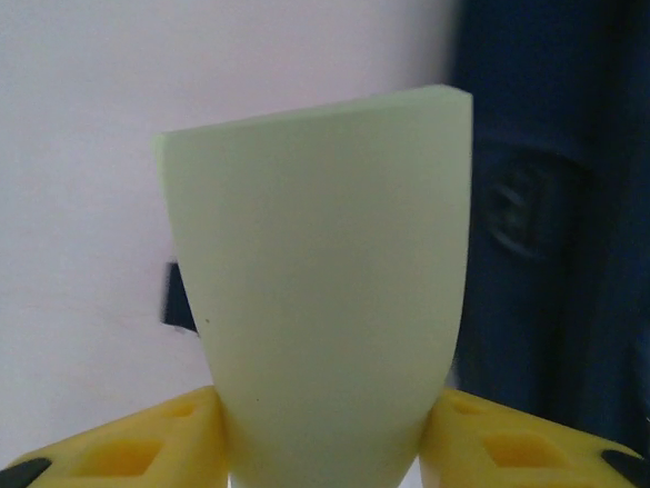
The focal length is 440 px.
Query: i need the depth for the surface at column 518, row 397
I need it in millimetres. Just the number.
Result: 158
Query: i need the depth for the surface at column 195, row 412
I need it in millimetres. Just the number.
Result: 78
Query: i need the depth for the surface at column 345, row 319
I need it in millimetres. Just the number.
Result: 72
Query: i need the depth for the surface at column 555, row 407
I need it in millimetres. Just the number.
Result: 155
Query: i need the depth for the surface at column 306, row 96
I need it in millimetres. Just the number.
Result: 174
